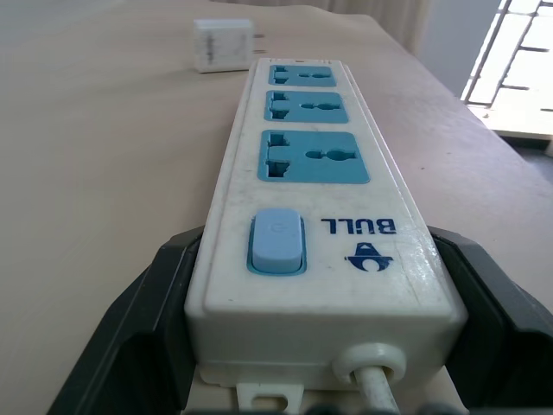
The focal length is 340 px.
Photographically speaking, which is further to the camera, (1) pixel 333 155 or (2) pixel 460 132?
(2) pixel 460 132

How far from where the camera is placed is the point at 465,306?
6.8 cm

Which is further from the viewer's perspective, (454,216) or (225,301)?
(454,216)

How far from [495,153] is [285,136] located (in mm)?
131

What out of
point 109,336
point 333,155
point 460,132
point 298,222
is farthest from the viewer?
point 460,132

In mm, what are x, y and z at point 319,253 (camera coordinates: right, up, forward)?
(10, -10, 76)

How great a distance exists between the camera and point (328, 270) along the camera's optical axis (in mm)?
73

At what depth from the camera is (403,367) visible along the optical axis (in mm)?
71

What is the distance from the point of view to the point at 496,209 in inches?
5.56

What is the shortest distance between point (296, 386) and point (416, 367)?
28 millimetres

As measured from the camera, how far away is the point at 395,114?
21.7 centimetres

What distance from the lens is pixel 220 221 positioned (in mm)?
85

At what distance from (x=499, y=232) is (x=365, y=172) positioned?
69mm

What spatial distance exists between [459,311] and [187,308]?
2.09 inches

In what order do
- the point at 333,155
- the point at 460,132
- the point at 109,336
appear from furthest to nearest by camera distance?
1. the point at 460,132
2. the point at 333,155
3. the point at 109,336

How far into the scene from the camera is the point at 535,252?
12.2 centimetres

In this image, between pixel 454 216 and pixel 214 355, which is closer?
pixel 214 355

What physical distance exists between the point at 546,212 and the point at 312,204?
117 millimetres

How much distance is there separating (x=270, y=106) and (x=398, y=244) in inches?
3.43

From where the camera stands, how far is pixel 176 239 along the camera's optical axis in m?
0.08

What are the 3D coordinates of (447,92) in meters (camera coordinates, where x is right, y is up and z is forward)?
(0.129, 0.088, 0.256)

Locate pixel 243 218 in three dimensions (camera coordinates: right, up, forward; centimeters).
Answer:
(-0.8, -0.2, 8.5)

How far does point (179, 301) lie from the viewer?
66 millimetres
